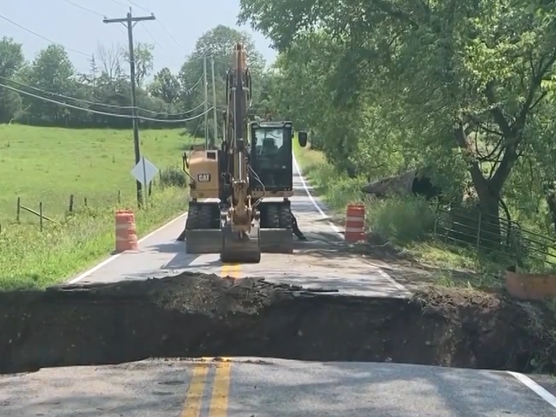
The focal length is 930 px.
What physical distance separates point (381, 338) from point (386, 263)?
9.32 m

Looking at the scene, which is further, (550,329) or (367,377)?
(550,329)

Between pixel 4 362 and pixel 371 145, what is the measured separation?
1189 inches

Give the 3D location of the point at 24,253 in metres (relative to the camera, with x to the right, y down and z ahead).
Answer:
(-6.22, 1.10, 22.50)

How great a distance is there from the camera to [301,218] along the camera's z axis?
39289 mm

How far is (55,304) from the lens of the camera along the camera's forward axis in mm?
13573

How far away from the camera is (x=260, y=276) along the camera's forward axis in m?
18.1

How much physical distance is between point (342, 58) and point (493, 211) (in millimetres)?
6223

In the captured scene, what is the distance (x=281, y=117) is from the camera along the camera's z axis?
61507 millimetres

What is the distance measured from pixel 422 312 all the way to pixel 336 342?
124cm

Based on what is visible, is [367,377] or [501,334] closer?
[367,377]

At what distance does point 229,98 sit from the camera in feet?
67.1

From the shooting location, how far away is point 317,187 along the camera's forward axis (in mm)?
69052

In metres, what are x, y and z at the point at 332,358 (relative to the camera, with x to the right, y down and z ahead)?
(0.74, 2.04, 12.72)

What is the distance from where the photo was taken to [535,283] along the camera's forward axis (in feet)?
45.9

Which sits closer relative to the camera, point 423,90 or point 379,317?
point 379,317

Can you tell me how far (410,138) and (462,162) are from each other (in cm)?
366

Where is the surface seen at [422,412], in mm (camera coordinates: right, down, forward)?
(1248, 1774, 8194)

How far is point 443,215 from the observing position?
2708 cm

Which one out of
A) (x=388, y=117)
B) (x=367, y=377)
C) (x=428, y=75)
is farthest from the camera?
(x=388, y=117)

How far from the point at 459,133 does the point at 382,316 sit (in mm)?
12886

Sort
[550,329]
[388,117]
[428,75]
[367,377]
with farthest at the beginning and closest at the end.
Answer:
1. [388,117]
2. [428,75]
3. [550,329]
4. [367,377]

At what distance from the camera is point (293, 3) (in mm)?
27013
